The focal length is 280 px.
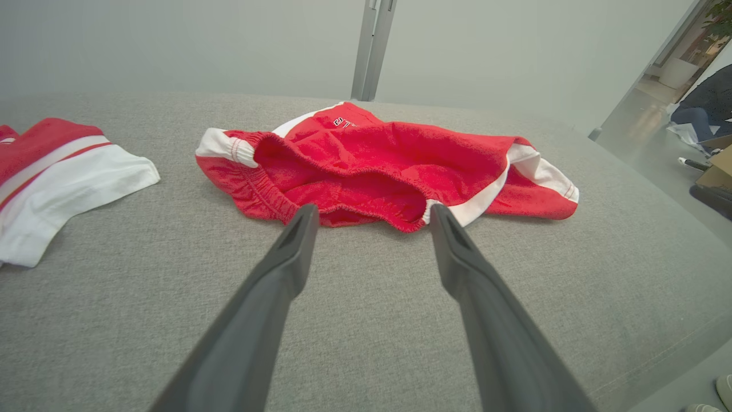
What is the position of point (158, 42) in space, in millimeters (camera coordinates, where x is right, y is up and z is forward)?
(-449, 335, 580)

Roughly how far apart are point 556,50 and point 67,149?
1.186m

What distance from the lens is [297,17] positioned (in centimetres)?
62.7

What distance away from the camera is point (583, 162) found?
1.586ft

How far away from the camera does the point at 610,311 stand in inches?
10.76

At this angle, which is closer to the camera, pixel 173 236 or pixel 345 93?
pixel 173 236

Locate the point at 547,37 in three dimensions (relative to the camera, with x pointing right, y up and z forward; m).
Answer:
(0.566, 0.499, 0.842)

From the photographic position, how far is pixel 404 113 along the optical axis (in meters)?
0.483

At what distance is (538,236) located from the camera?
0.311 metres

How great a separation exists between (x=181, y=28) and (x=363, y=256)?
660 mm

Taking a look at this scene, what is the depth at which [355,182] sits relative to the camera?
26.9 cm

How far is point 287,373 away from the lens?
7.02 inches

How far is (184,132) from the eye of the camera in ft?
1.044

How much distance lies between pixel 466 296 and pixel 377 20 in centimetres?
76.7

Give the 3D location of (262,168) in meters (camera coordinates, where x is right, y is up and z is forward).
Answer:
(-0.091, 0.025, 0.245)

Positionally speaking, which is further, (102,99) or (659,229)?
(659,229)

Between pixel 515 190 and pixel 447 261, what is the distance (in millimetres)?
277

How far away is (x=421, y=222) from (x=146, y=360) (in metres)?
0.219

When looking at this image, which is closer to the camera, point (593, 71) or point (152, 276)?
point (152, 276)

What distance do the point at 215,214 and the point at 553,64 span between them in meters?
1.123

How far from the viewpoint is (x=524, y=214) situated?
0.310 metres

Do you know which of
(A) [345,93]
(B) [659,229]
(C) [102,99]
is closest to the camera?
(C) [102,99]

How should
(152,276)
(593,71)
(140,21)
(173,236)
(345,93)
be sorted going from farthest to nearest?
(593,71) > (345,93) > (140,21) > (173,236) > (152,276)
